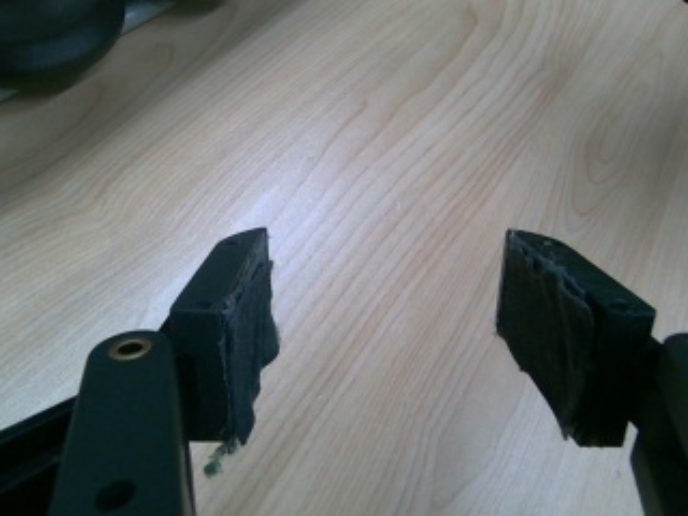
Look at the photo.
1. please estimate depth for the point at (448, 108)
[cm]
approx. 26.8 cm
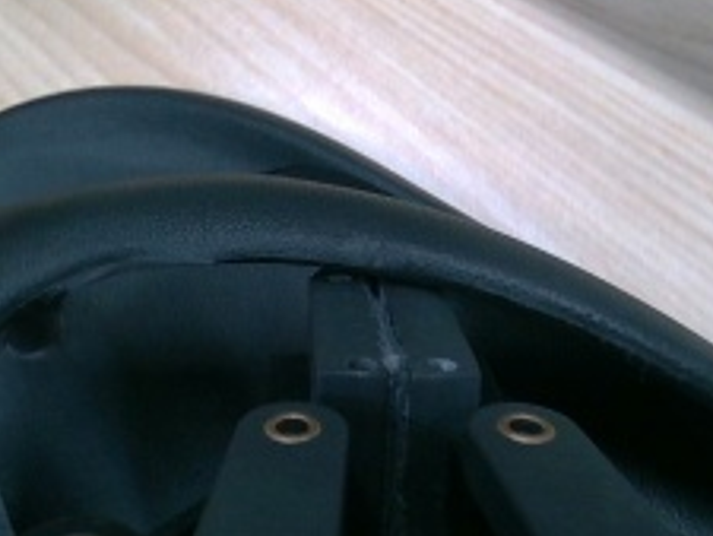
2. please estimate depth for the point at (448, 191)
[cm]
approx. 16.2 cm
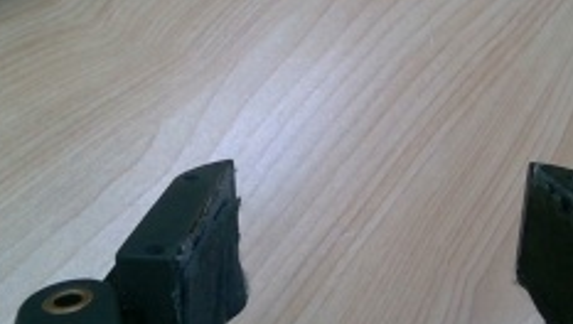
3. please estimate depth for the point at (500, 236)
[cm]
approx. 19.3 cm
